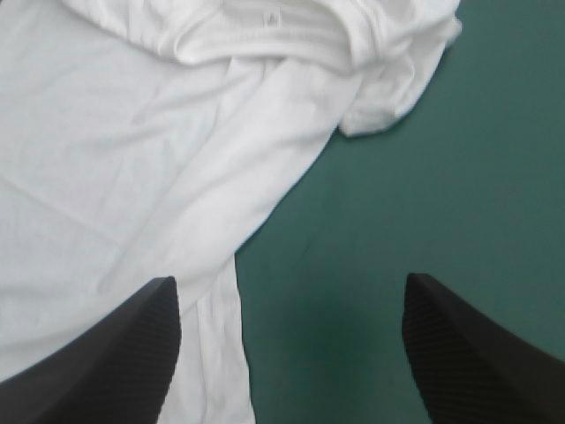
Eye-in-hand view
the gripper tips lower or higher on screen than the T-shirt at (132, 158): lower
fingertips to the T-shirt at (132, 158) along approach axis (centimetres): 26.7
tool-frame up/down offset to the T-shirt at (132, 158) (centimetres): 3.6 down
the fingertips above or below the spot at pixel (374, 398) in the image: above
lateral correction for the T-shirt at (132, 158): left
